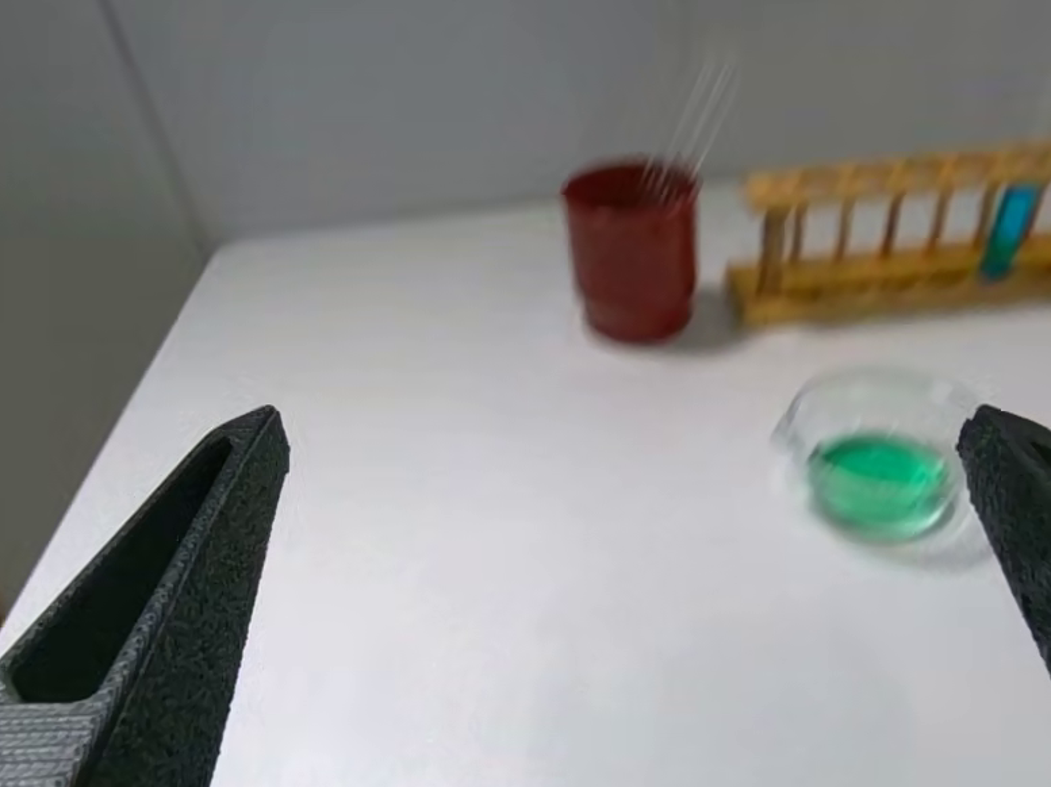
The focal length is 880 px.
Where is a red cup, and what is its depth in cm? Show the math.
Location: (655, 298)
Opposite edges: (629, 161), (629, 341)
Span in the image = 341 - 161 = 180 px
Real span: about 11.2 cm
Depth = focal length * real span / span in the image = 880 * 11.2 / 180 = 54.8 cm
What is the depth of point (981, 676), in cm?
33.5
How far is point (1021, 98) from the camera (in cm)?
66.1
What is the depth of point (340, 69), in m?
0.642
